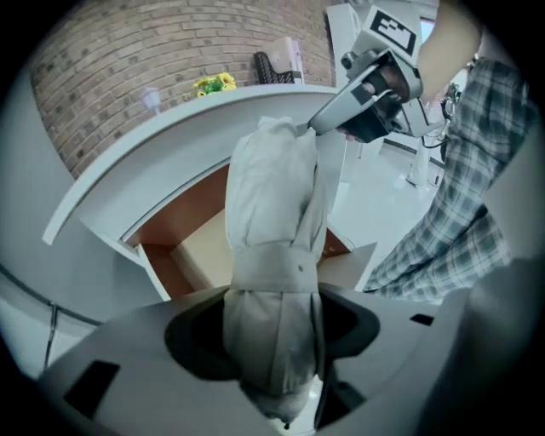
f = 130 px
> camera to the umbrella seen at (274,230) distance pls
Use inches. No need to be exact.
4 inches
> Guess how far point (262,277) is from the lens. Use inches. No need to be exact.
3 inches
